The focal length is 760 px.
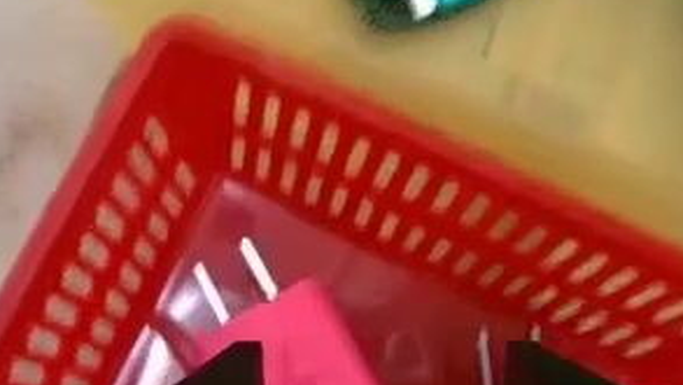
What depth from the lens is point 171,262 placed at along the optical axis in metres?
0.190

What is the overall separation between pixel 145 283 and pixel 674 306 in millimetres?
121

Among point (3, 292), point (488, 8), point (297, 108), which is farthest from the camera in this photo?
point (488, 8)

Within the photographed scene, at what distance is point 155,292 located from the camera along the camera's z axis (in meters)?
0.187

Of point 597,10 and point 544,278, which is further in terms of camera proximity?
point 597,10

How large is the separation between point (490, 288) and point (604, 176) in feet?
0.148

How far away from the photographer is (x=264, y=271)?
0.194 metres

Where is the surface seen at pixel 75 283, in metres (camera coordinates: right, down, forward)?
(-0.055, 0.019, 0.154)

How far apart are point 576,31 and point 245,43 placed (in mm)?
117

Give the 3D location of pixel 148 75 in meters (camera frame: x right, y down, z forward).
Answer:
(-0.039, -0.023, 0.151)

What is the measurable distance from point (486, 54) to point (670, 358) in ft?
0.320

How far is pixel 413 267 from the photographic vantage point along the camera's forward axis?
7.69 inches

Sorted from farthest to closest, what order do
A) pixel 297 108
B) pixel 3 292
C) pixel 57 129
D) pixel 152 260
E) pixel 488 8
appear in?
pixel 488 8, pixel 57 129, pixel 152 260, pixel 297 108, pixel 3 292

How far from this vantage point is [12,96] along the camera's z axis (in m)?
0.204

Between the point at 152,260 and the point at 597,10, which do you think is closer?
the point at 152,260

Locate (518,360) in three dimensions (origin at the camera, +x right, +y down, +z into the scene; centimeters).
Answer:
(2.4, 2.3, 10.1)

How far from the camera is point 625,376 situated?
19.1 centimetres

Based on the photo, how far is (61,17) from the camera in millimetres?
213

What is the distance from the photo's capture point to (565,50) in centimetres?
22.5

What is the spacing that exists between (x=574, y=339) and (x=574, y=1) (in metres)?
0.102

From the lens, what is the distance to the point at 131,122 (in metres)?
0.153

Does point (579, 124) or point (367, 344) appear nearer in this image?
point (367, 344)
